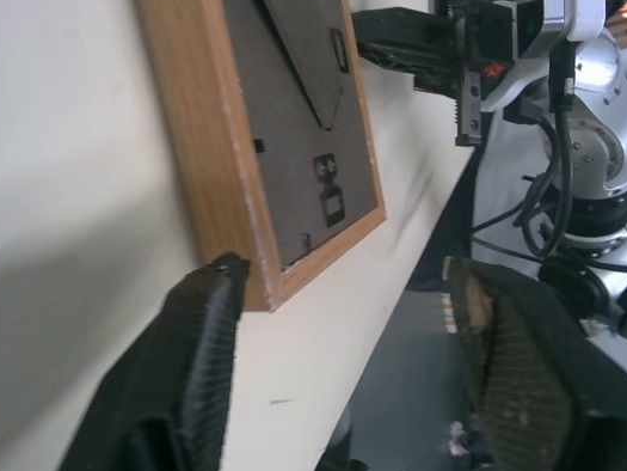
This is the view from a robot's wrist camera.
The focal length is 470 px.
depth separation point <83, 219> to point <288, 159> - 4.0 centimetres.
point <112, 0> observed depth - 11.7 centimetres.
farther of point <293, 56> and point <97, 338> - Point <293, 56>.
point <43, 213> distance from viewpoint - 9.7 centimetres.
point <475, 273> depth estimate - 9.0 centimetres.
